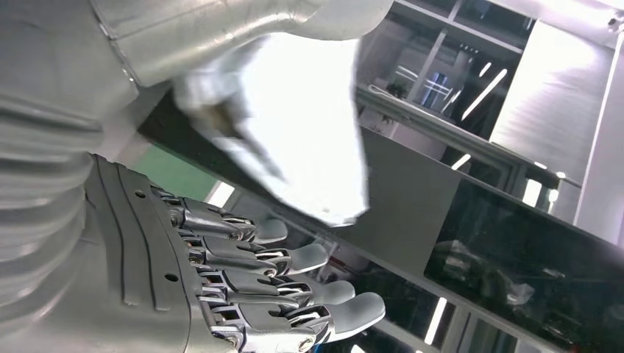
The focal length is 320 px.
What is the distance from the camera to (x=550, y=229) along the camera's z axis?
363 mm

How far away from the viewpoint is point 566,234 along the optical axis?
361 mm

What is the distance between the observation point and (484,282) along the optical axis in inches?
13.62

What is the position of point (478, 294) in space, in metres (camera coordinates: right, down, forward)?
(0.180, 0.125, 0.341)

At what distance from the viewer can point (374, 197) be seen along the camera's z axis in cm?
37.7

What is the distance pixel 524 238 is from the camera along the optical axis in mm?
360

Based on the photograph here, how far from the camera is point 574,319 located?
13.20 inches

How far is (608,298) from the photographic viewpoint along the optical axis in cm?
34.1

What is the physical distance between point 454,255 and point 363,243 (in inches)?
4.05

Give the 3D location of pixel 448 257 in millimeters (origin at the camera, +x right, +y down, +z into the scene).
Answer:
(152, 87, 354)

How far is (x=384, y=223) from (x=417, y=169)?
8.1cm

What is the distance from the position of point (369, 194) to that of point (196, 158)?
220mm

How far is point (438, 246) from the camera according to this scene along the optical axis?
0.357 meters

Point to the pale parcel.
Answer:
(294,125)

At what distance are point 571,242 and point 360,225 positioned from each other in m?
0.241
